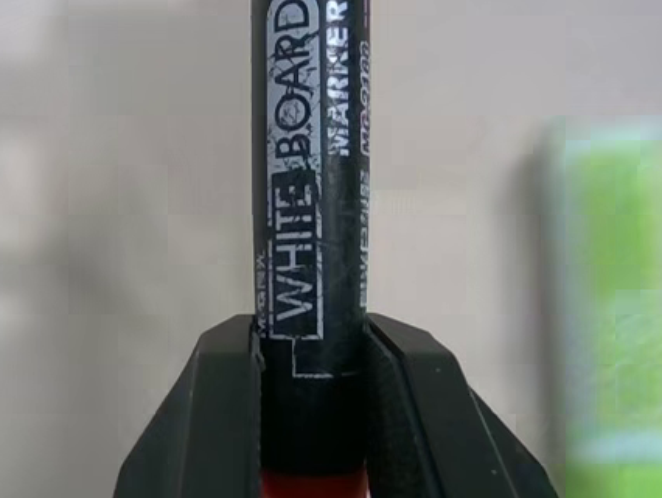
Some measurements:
Measured from the camera, the spot at (x=76, y=257) is 17.0 centimetres away.
As far as I can tell, the spot at (x=337, y=122) is 8.7 centimetres from the camera.
The spot at (x=418, y=343) sits 8.5 centimetres from the camera.
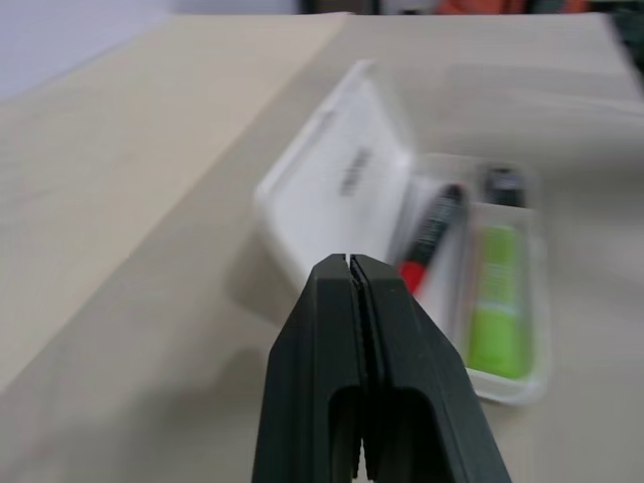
Measured from the camera, the spot at (x=366, y=259) is 8.9 centimetres away.
As far as I can tell, the spot at (x=65, y=346) is 25.4 centimetres from the camera.
The spot at (x=433, y=202) sits 27.8 centimetres from the camera.
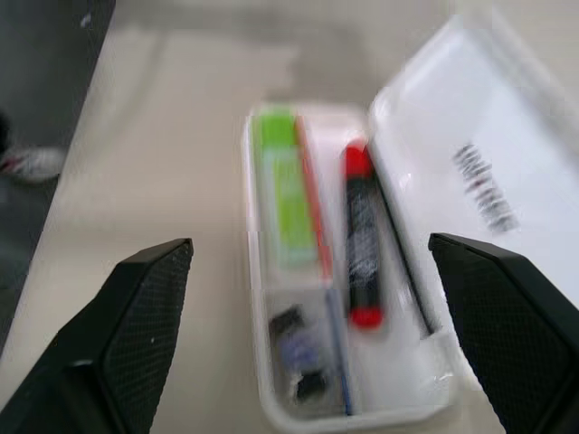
Measured from the camera, the spot at (x=469, y=141) is 20.6 centimetres away.
As far as I can tell, the spot at (x=315, y=305) is 19.4 centimetres from the camera.
The spot at (x=142, y=370) sits 6.7 centimetres from the camera.
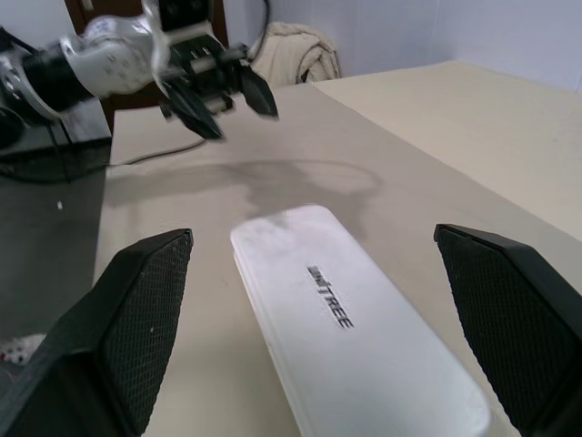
Measured from the camera, the spot at (x=257, y=198) is 40.1 centimetres away.
As far as I can tell, the spot at (x=371, y=331) is 23.8 centimetres from the camera.
The spot at (x=499, y=310) sits 7.3 centimetres from the camera.
